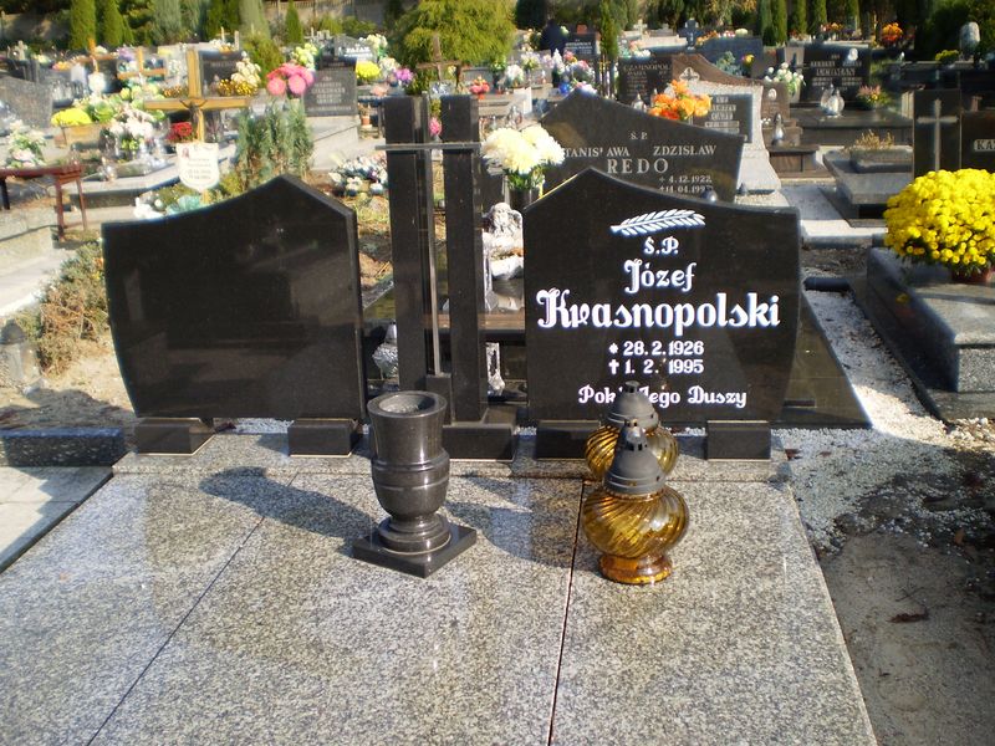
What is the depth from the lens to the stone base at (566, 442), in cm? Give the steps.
Edges: (536, 426), (598, 426)
Actual span across the view ≈ 16.9 cm
Span in pixels = 598 - 536 = 62 px
Focal length ≈ 1030 px
Distance from the camera = focal length × actual span / span in pixels = 1030 × 16.9 / 62 = 280.8 cm
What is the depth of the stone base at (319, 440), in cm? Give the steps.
Edges: (287, 437), (360, 437)
Actual span across the view ≈ 19.8 cm
Span in pixels = 360 - 287 = 73 px
Distance from the camera = focal length × actual span / span in pixels = 1030 × 19.8 / 73 = 279.4 cm
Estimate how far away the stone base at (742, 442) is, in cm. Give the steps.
Edges: (704, 440), (771, 440)
Actual span across the view ≈ 17.8 cm
Span in pixels = 771 - 704 = 67 px
Distance from the camera = focal length × actual span / span in pixels = 1030 × 17.8 / 67 = 273.6 cm
